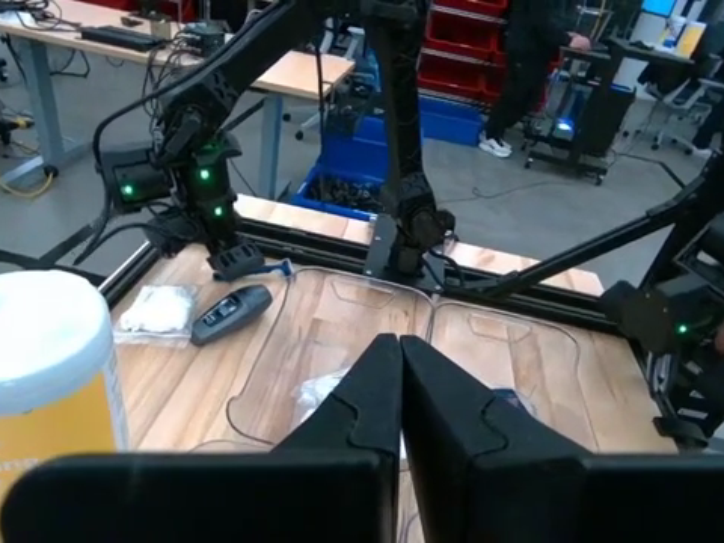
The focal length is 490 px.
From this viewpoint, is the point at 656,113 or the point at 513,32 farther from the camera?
the point at 656,113

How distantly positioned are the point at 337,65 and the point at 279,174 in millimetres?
891

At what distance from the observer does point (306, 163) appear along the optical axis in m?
3.220

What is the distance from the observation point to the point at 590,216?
3358 millimetres

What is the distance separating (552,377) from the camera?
2.158 feet

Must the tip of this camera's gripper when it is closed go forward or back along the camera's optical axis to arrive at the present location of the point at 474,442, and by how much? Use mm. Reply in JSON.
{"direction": "back", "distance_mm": 47}

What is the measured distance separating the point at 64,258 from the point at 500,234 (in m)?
2.269

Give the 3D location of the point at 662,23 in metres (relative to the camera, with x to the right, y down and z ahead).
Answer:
(2.232, -1.843, 3.633)

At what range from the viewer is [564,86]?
3983 mm

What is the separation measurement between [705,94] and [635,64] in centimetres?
93.2

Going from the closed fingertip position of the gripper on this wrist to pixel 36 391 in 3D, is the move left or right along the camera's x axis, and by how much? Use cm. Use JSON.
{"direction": "left", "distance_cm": 19.5}

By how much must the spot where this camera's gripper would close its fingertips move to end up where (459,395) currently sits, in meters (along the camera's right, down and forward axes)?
(0.006, -0.001, -0.034)

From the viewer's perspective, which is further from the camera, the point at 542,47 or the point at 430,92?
the point at 430,92

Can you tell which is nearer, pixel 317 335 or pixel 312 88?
pixel 317 335

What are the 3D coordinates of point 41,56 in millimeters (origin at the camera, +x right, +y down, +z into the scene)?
(-1557, -1044, 2331)

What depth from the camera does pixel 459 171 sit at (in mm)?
3651

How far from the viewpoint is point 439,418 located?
71 mm

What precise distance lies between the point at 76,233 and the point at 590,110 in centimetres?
363.0

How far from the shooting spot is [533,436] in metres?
0.063

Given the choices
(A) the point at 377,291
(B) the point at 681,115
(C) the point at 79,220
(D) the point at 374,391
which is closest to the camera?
(D) the point at 374,391

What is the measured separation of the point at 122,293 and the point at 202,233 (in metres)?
0.147

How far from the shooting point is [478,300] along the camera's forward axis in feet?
2.513

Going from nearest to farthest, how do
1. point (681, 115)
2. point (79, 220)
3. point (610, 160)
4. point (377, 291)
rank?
point (377, 291), point (79, 220), point (610, 160), point (681, 115)

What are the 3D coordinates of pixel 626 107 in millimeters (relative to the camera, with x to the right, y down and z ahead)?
(2038, -1262, 3773)

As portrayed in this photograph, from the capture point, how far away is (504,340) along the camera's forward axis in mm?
707

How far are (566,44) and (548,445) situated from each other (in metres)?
4.237

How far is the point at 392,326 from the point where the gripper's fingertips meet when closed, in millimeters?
584
